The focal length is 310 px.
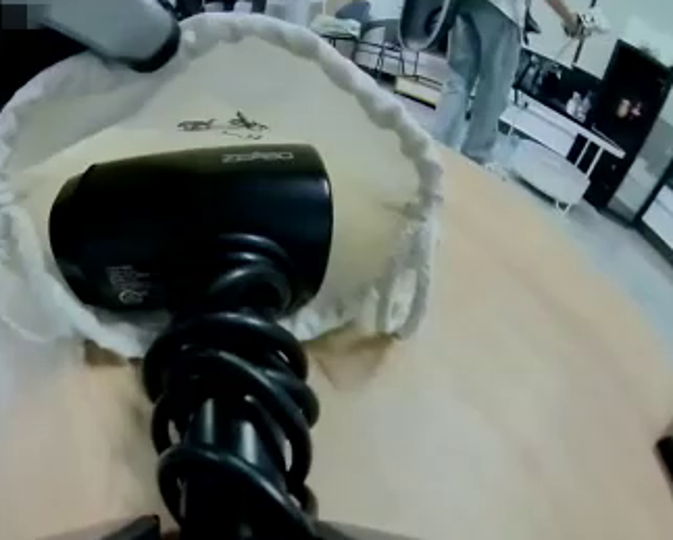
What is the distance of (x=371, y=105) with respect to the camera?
13.2 centimetres

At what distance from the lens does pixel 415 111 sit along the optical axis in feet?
8.546

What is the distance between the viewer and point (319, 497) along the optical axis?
0.308 feet

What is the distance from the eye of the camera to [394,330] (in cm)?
15.6

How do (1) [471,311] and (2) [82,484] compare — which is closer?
(2) [82,484]

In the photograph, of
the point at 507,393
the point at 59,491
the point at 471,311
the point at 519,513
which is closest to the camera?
the point at 59,491

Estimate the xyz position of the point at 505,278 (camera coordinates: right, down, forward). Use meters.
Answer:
(0.113, 0.001, 0.216)

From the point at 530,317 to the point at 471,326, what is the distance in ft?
0.161

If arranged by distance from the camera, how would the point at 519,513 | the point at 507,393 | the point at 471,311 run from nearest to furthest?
the point at 519,513 → the point at 507,393 → the point at 471,311

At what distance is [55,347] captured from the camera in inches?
4.48

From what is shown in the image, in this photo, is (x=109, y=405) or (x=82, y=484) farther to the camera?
(x=109, y=405)

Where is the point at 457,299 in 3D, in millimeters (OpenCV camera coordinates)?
(70, 14, 188)

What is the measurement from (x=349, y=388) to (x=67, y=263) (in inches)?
5.36

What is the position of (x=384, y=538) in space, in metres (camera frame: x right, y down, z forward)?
(0.019, 0.074, 0.071)

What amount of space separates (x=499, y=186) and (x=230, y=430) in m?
0.339

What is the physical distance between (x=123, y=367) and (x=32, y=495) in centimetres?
7.1

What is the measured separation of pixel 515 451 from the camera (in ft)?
0.412

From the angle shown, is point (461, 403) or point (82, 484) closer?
point (82, 484)

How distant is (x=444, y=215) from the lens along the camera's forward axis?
0.258 m

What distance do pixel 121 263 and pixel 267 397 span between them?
8.5 centimetres

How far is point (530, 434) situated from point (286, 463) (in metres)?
0.119

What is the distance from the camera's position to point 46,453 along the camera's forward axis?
0.253 feet

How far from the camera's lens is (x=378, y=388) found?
0.134m
